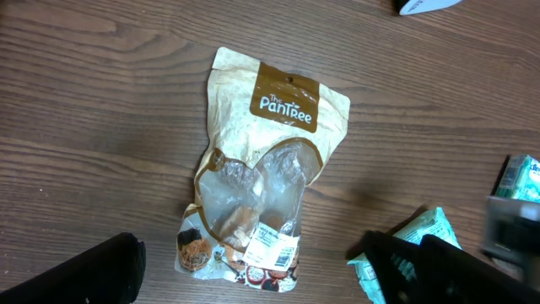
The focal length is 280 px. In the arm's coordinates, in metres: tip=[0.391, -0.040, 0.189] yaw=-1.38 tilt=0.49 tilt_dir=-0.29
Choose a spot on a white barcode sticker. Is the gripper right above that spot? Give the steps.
White barcode sticker: pixel (272, 246)
Where the gripper would land: (226, 182)
Error right in the image ≈ 0.044 m
Error up in the image ≈ -0.061 m
Image right, in the arm's axes = (cos(yaw), sin(yaw)) = (cos(-1.38), sin(-1.38)) = (0.190, -0.982)
Image up, in the arm's axes = (-sin(yaw), cos(yaw)) = (0.982, 0.190)
Move = error right × image right + error up × image up = 0.044 × (0.190, -0.982) + (-0.061) × (0.982, 0.190) = (-0.052, -0.055) m
New position = tip + move = (0.391, -0.040) + (-0.052, -0.055) = (0.339, -0.095) m
Distance to move = √((-0.052)² + (-0.055)²) = 0.076 m
Lined up (within 0.02 m)? 0.076 ≥ 0.02, so no
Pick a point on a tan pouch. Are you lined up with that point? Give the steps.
Tan pouch: pixel (278, 115)
Where the gripper would land: (226, 182)
Error right in the image ≈ 0.048 m
Error up in the image ≈ 0.065 m
Image right, in the arm's axes = (cos(yaw), sin(yaw)) = (cos(-1.38), sin(-1.38)) = (0.190, -0.982)
Image up, in the arm's axes = (-sin(yaw), cos(yaw)) = (0.982, 0.190)
Move = error right × image right + error up × image up = 0.048 × (0.190, -0.982) + 0.065 × (0.982, 0.190) = (0.073, -0.035) m
New position = tip + move = (0.391, -0.040) + (0.073, -0.035) = (0.464, -0.075) m
Distance to move = √(0.073² + (-0.035)²) = 0.081 m
Lined up (within 0.02 m)? 0.081 ≥ 0.02, so no
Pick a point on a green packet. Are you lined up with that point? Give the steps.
Green packet: pixel (430, 224)
Where the gripper would land: (226, 182)
Error right in the image ≈ 0.234 m
Error up in the image ≈ -0.053 m
Image right, in the arm's axes = (cos(yaw), sin(yaw)) = (cos(-1.38), sin(-1.38)) = (0.190, -0.982)
Image up, in the arm's axes = (-sin(yaw), cos(yaw)) = (0.982, 0.190)
Move = error right × image right + error up × image up = 0.234 × (0.190, -0.982) + (-0.053) × (0.982, 0.190) = (-0.008, -0.240) m
New position = tip + move = (0.391, -0.040) + (-0.008, -0.240) = (0.383, -0.280) m
Distance to move = √((-0.008)² + (-0.240)²) = 0.240 m
Lined up (within 0.02 m)? 0.240 ≥ 0.02, so no
